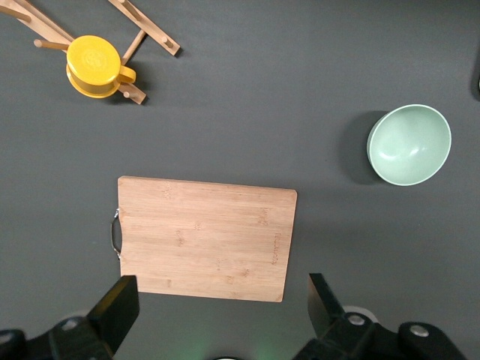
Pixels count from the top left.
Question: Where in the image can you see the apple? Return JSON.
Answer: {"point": null}

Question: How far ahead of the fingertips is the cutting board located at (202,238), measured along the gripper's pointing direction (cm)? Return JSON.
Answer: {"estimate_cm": 38.9}

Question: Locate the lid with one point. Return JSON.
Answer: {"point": null}

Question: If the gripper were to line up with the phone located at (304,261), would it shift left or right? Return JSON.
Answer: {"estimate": null}

